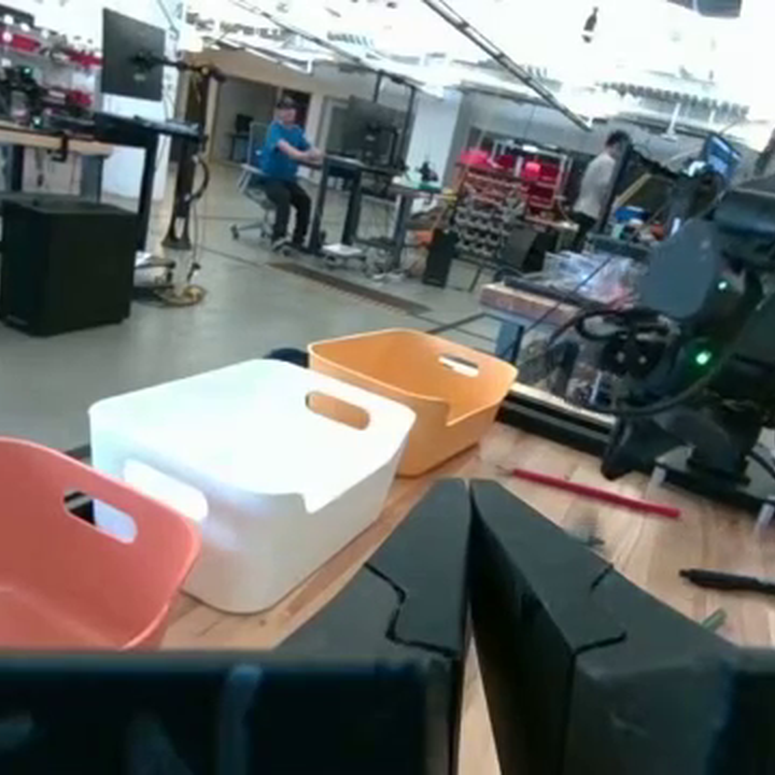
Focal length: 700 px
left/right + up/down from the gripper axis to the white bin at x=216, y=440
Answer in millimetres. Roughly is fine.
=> left by 159 millimeters / down by 155 millimeters
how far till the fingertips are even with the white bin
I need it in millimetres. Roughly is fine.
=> 380 millimeters
